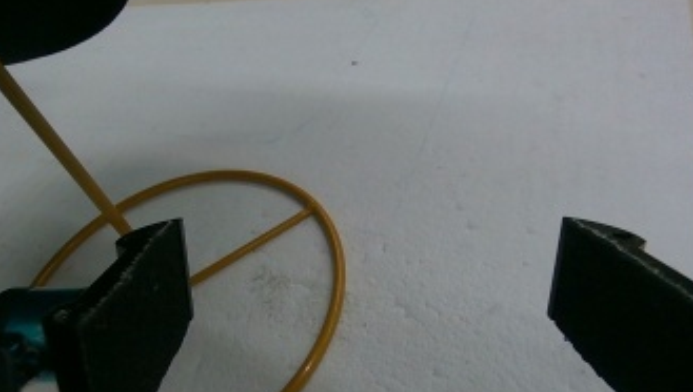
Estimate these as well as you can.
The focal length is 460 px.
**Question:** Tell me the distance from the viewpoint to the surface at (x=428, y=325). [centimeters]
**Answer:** 17

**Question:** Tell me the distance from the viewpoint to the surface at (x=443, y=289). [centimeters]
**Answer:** 18

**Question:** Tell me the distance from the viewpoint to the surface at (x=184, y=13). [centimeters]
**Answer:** 46

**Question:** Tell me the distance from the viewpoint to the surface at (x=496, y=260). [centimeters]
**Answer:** 19

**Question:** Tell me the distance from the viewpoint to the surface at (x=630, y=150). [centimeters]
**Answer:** 22

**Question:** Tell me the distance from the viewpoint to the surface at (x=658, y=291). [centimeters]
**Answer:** 7

